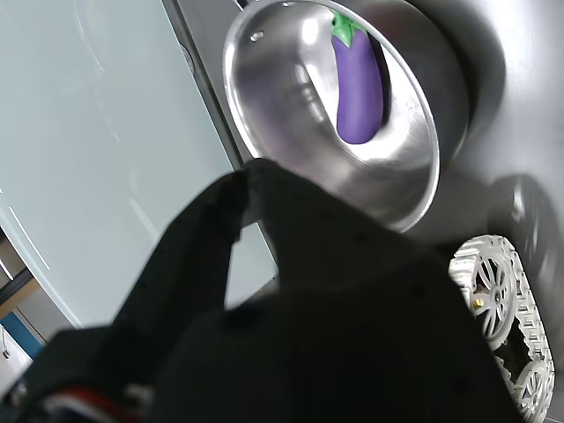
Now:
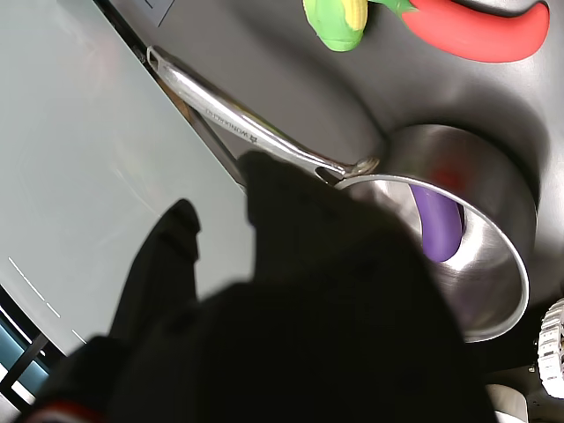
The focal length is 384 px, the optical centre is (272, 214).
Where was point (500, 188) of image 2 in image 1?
[424, 47]
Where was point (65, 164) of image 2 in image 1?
out of view
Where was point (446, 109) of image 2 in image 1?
out of view
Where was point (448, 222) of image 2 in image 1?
[368, 97]
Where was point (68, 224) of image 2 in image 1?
[11, 40]
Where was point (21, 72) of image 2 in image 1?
out of view
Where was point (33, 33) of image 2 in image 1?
out of view
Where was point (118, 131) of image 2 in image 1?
out of view
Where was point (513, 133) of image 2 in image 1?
[457, 19]
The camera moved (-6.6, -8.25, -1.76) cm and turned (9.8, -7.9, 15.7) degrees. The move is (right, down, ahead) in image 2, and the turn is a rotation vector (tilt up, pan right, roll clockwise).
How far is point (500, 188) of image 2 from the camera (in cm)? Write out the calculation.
Match in image 1: (424, 47)
Lens distortion: too large to triangulate
Depth ≈ 23.8 cm
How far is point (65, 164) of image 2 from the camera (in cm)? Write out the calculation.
Match in image 1: out of view, so can't triangulate
Depth ≈ 44.1 cm
